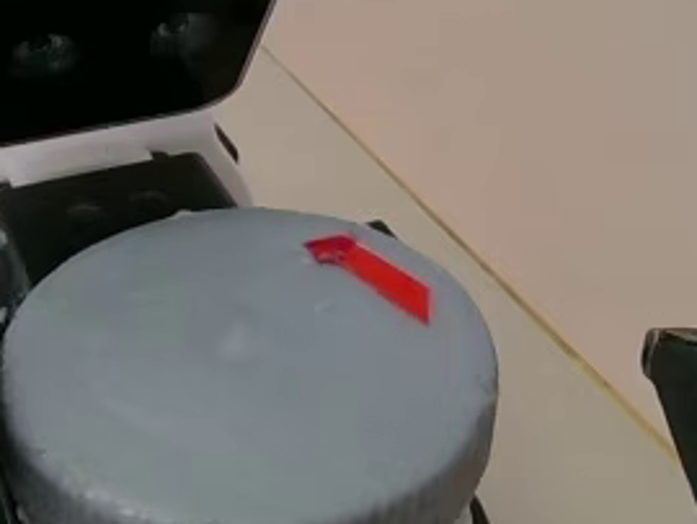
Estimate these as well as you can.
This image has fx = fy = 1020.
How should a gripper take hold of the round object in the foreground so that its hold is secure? Grip it by its ridged sides.
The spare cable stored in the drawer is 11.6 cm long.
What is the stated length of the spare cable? 11.6 cm
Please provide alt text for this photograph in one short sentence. A round grey cap with a red mark on top sits in front of a pale surface.
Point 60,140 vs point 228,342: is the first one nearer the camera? No
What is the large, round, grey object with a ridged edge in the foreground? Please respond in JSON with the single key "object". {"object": "screw cap"}
